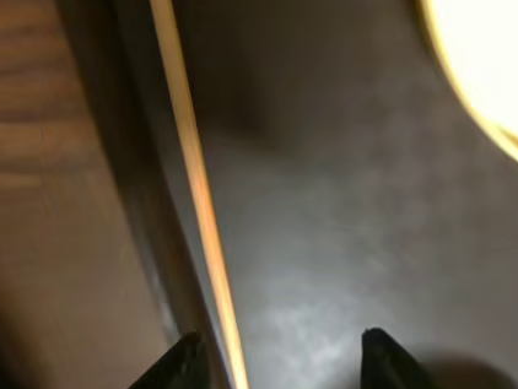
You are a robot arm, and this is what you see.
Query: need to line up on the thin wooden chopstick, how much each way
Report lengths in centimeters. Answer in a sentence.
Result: The lateral and vertical move bringing the gripper in line with the thin wooden chopstick is 3.7 centimeters left and 6.8 centimeters up.
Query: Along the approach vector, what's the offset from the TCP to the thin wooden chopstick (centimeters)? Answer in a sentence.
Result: For the fingertips to be even with the thin wooden chopstick, the arm must advance 7.6 centimeters.
